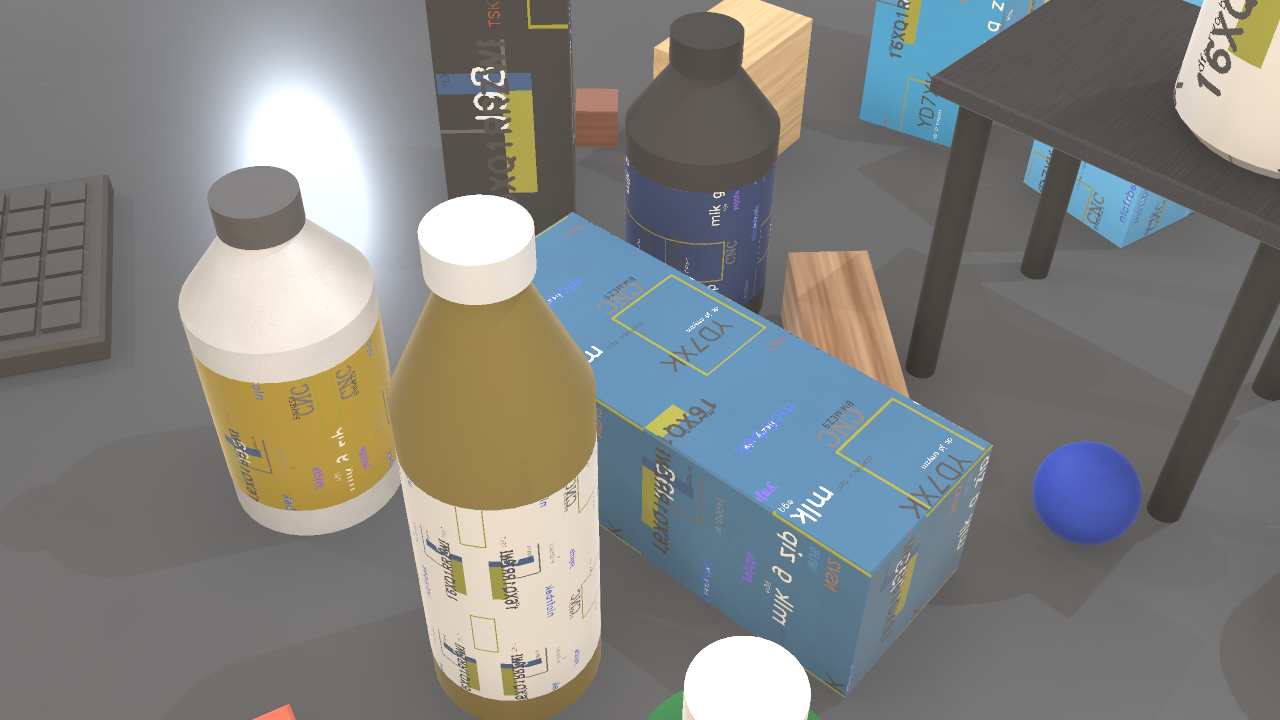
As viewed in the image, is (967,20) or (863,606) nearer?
(863,606)

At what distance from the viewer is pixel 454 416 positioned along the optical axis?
344mm

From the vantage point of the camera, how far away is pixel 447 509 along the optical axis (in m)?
0.364

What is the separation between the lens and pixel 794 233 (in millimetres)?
640

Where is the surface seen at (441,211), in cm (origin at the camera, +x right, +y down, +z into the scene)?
(-5.2, -3.9, 33.5)

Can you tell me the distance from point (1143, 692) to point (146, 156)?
54.9cm

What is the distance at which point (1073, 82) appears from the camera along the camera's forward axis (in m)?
0.466

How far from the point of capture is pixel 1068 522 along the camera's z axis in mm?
478

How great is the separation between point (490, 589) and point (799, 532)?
101 millimetres

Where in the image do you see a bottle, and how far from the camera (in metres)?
(704,162), 0.516 metres

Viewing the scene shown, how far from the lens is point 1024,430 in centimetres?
54.2

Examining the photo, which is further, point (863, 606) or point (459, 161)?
point (459, 161)

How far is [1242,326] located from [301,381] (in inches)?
12.76

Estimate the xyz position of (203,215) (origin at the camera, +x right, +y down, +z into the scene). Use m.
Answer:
(-0.221, -0.073, 0.647)

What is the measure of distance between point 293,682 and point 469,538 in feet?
0.408

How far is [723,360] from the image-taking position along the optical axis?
1.536 ft

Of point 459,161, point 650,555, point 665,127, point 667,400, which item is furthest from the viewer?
point 459,161

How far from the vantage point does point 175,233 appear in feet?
2.086
